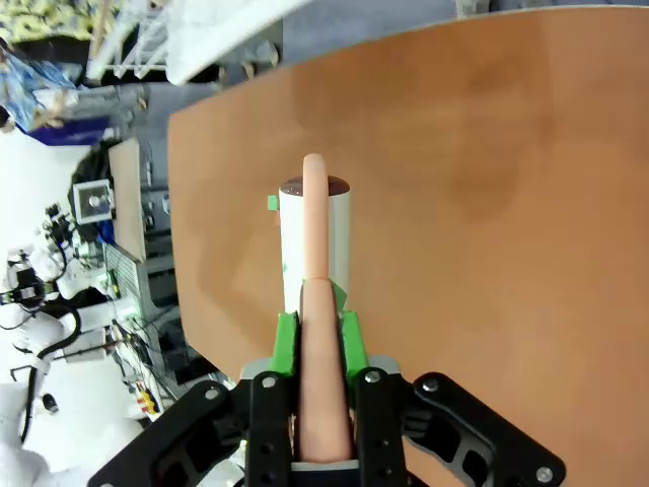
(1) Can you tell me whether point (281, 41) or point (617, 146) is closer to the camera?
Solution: Checking point (281, 41) against point (617, 146), the one with less depth is point (617, 146).
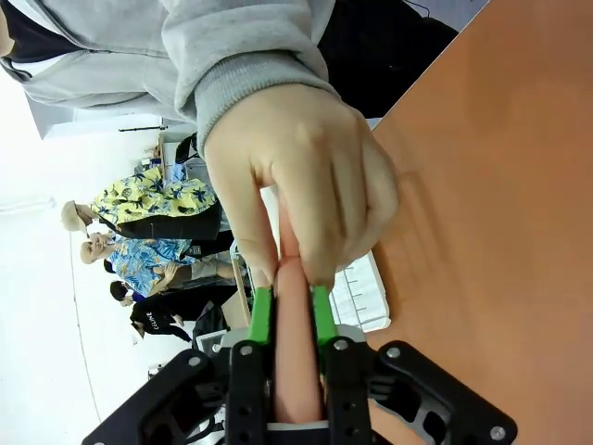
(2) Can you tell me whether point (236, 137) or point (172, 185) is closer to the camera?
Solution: Checking point (236, 137) against point (172, 185), the one with less depth is point (236, 137).
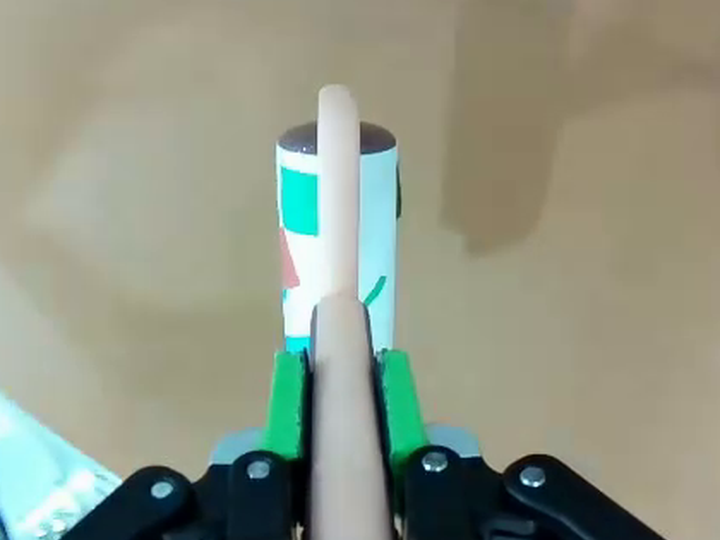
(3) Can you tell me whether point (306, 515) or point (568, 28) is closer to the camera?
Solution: Checking point (306, 515) against point (568, 28), the one with less depth is point (306, 515).
